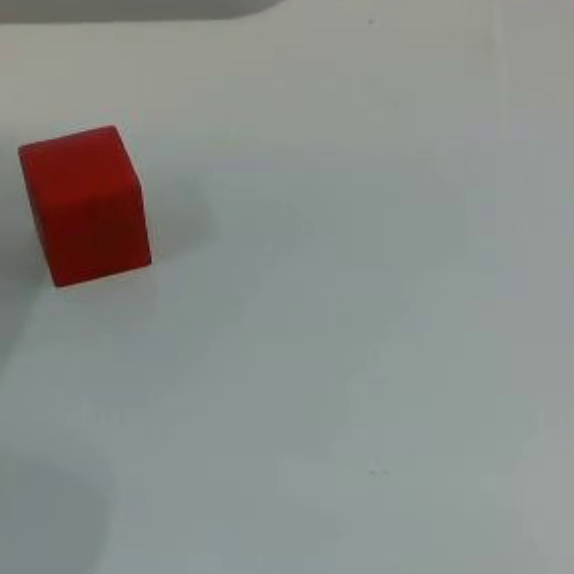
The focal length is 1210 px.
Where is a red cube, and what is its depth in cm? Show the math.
Position in the image: (84, 206)
Endpoints: (71, 134), (106, 276)
Apparent size = √((106 − 71)² + (276 − 134)²) = 146 px
True size ≈ 6.8 cm
Distance = focal length × true size / apparent size = 1210 × 6.8 / 146 = 56.4 cm
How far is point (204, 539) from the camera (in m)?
0.48
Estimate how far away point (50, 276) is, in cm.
58.0
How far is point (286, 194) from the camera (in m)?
0.62
